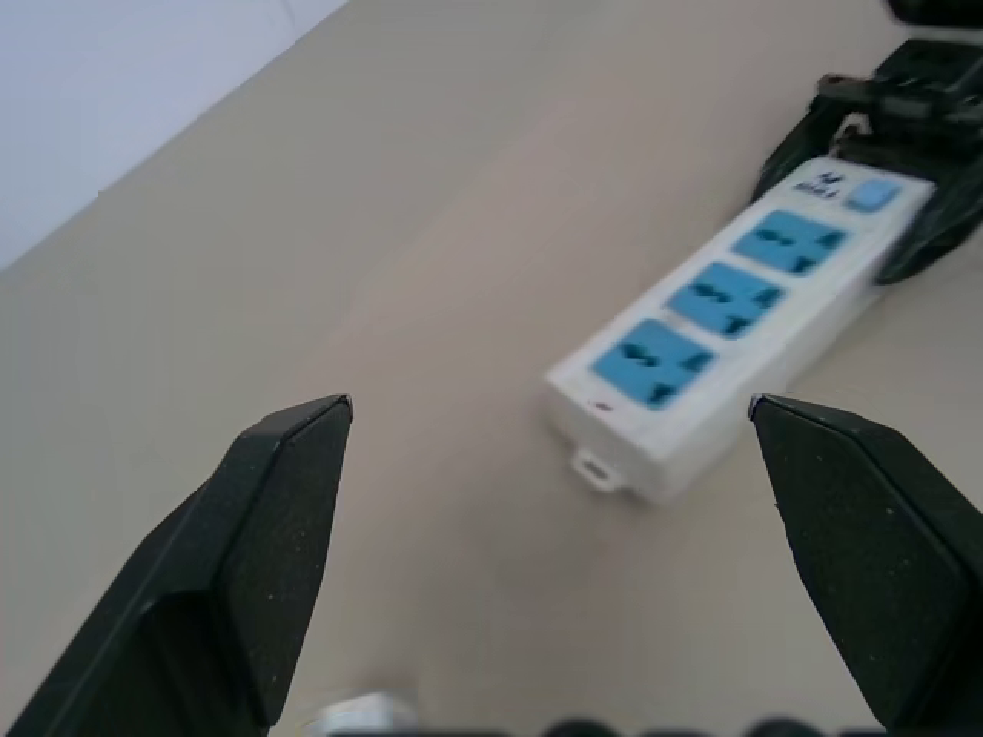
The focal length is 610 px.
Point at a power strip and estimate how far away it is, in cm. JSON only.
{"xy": [650, 399], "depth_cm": 21.8}
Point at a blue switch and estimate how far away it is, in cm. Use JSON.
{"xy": [876, 192], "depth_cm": 24.4}
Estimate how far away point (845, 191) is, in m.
0.253
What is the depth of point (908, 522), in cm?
6.5
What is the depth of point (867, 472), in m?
0.072
